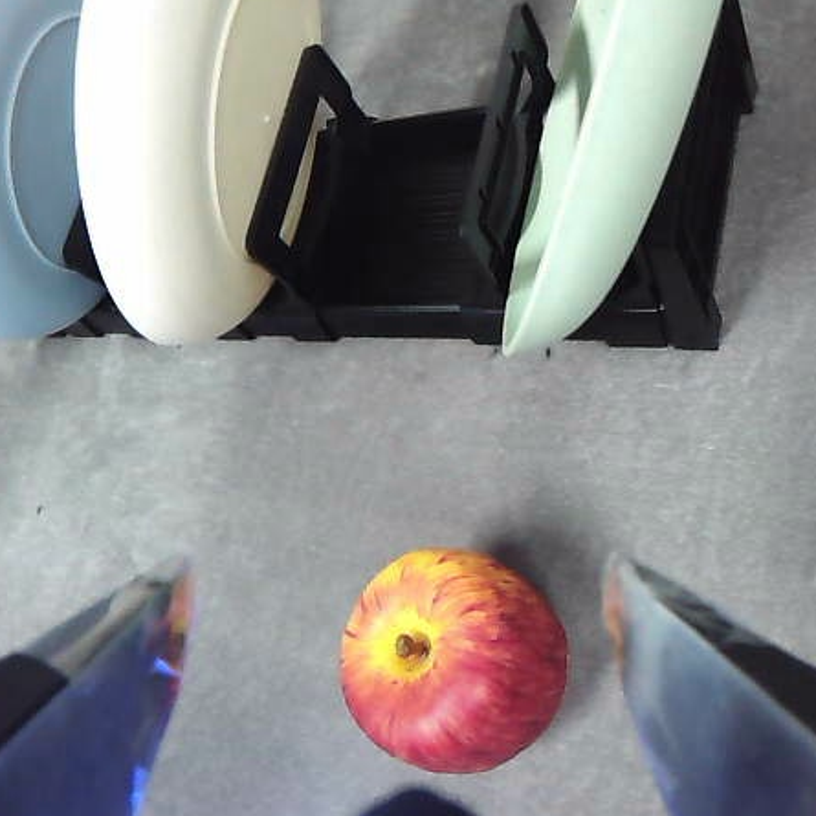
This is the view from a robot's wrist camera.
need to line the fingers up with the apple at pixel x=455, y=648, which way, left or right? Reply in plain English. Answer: Looks like right.
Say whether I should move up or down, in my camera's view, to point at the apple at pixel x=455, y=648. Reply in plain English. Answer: Camera frame says down.
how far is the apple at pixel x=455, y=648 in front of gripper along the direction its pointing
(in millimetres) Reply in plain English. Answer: Approximately 94 mm.
